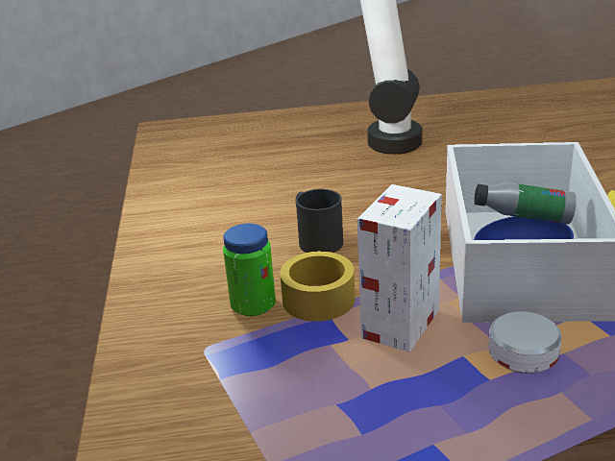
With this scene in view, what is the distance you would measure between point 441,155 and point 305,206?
1.251 feet

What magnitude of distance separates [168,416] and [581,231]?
0.656 m

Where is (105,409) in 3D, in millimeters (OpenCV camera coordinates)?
(-236, 209, 934)

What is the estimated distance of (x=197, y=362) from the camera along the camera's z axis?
0.999 m

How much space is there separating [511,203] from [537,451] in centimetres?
38.2

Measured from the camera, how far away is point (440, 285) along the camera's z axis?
3.649 ft

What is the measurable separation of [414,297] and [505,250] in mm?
129

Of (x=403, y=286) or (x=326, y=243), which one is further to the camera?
(x=326, y=243)

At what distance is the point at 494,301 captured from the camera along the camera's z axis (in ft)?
3.333

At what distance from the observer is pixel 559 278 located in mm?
991

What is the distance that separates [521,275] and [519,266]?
0.013m

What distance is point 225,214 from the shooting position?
1335mm

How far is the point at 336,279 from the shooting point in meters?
1.116

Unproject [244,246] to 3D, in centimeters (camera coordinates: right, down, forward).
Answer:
(-8.1, 2.0, 101.9)

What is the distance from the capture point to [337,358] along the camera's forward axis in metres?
0.987

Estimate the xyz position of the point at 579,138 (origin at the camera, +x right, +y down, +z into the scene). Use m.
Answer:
(0.524, -0.177, 1.517)

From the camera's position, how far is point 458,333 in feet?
3.331

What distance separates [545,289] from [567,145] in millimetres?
311

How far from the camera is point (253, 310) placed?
3.498 feet
